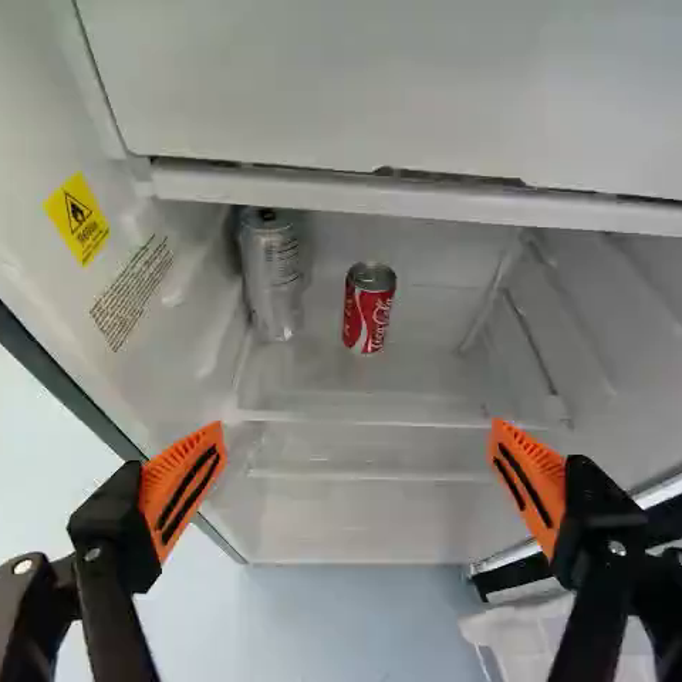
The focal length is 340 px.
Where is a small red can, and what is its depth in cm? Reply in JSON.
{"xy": [370, 284], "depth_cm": 36.4}
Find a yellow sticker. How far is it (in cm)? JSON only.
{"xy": [74, 209], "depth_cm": 15.3}
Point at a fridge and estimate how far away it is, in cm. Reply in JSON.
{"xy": [569, 176], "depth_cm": 18.1}
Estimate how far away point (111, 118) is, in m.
0.15
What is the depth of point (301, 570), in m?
0.58
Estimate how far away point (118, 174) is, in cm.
17.7
